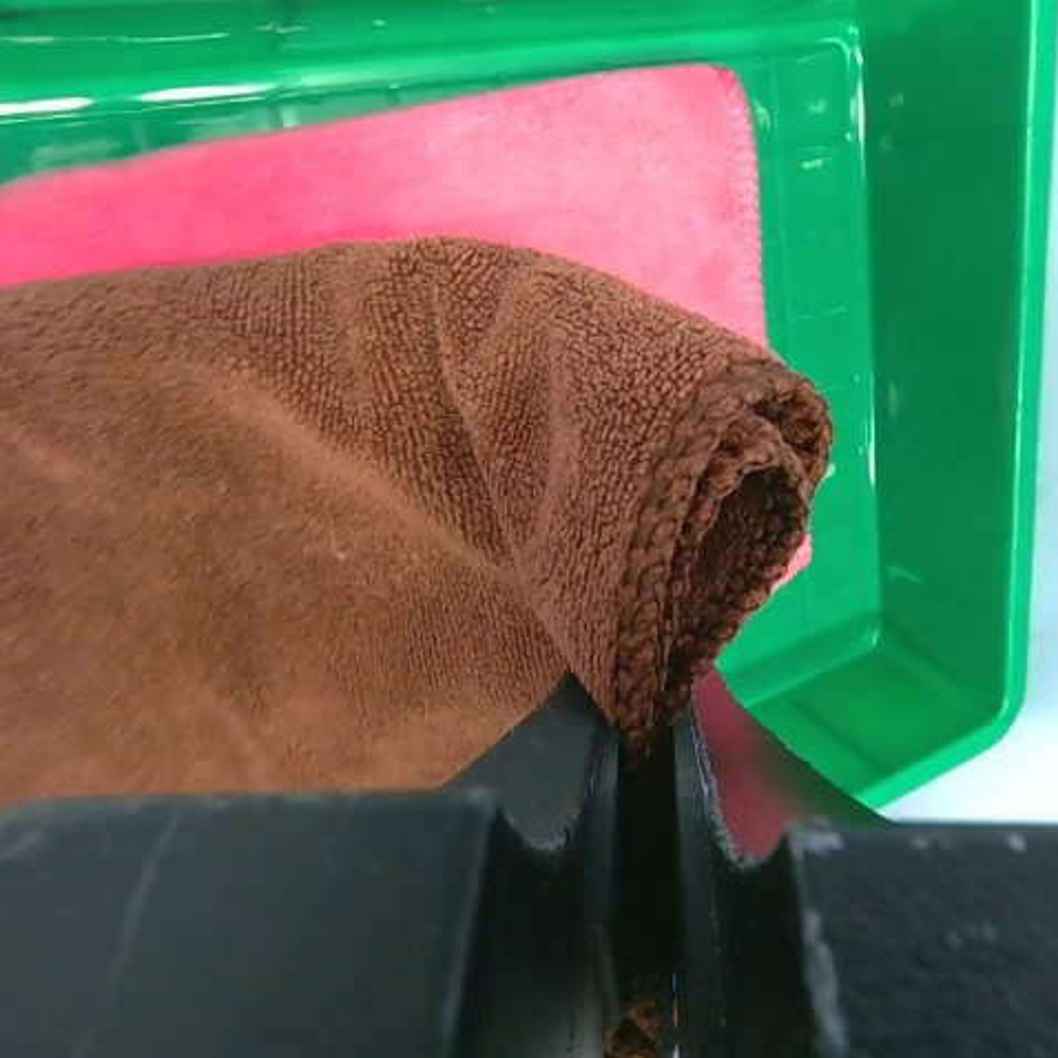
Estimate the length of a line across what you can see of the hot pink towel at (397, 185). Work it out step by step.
Physical size: about 16.2 cm
Opposite edges: (78, 169), (759, 205)
Size in pixels = sqrt((759 - 78)^2 + (205 - 169)^2) = 682 px
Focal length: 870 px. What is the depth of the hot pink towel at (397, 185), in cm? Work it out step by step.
Depth = focal length * physical size / size in pixels = 870 * 16.2 / 682 = 20.7 cm
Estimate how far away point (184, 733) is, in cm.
17.1
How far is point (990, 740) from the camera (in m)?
0.301
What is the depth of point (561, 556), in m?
0.110
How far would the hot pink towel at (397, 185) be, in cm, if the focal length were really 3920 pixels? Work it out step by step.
Depth = focal length * physical size / size in pixels = 3920 * 16.2 / 682 = 93.1 cm
